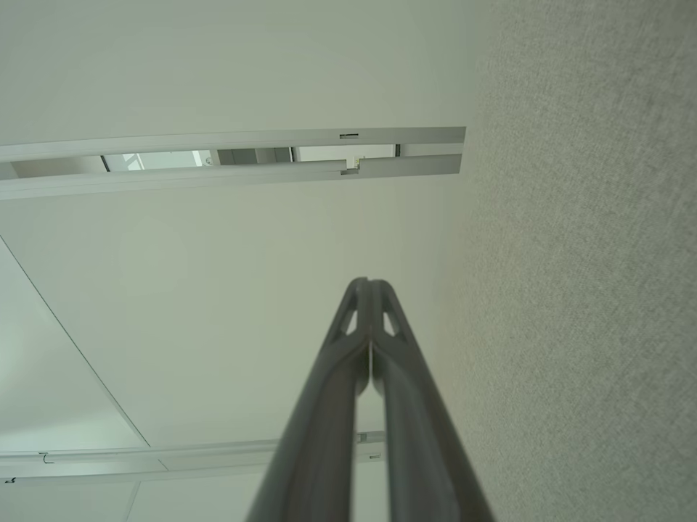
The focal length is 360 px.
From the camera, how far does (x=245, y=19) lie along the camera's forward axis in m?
0.564

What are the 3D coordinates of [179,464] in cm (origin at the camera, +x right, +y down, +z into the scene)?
(-57.4, 69.4, 122.2)

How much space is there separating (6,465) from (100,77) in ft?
4.509

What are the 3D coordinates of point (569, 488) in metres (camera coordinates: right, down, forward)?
(0.133, 0.137, 0.208)

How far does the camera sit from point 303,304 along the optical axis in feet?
2.977

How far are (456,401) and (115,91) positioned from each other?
0.722 m

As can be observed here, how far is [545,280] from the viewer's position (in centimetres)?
22.2

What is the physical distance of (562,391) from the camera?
0.694 ft

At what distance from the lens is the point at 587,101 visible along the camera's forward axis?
18.0cm

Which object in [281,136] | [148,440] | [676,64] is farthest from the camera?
[148,440]

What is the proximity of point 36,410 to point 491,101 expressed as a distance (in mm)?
1424

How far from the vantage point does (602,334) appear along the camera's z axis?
0.580 feet

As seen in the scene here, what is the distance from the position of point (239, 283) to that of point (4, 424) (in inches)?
37.65

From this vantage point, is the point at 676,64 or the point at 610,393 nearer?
the point at 676,64

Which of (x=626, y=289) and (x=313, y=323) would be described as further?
(x=313, y=323)

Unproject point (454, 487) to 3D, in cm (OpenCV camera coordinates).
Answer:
(1.6, 3.4, 5.2)

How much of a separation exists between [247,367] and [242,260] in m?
0.363

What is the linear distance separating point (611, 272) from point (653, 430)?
72 millimetres

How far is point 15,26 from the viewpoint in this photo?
0.544m

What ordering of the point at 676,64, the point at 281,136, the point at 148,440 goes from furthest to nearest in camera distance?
the point at 148,440
the point at 281,136
the point at 676,64

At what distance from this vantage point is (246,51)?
58.9 cm

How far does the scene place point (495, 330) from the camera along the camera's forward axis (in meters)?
0.297

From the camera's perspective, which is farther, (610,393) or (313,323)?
(313,323)
